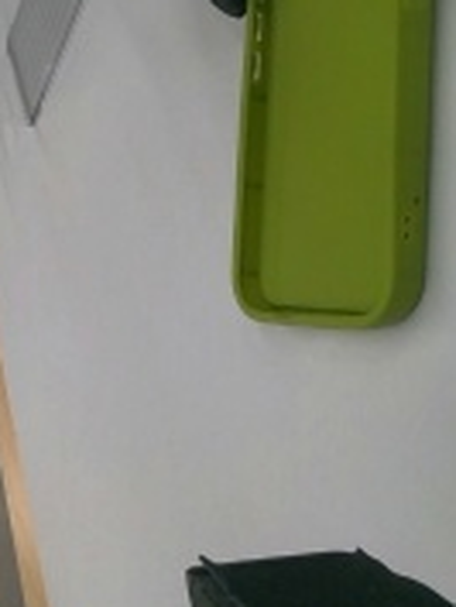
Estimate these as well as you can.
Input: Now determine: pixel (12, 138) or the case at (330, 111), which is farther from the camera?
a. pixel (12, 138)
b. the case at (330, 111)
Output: a. pixel (12, 138)
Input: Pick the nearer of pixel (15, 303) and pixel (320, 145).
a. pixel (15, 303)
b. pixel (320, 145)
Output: b. pixel (320, 145)
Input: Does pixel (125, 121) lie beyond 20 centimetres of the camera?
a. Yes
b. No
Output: a. Yes
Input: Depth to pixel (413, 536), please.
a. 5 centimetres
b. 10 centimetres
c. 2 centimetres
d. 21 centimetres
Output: d. 21 centimetres
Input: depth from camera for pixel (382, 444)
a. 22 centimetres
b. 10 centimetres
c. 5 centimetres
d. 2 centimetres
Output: a. 22 centimetres
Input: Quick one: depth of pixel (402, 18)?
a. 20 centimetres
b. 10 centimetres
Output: a. 20 centimetres
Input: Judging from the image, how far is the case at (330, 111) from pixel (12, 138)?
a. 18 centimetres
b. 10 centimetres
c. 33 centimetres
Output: c. 33 centimetres
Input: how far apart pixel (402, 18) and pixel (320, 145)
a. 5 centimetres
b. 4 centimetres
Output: a. 5 centimetres
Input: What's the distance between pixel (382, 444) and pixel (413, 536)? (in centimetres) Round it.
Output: 3 centimetres
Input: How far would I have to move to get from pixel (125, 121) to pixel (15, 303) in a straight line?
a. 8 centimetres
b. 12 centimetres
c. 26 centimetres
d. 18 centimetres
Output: d. 18 centimetres
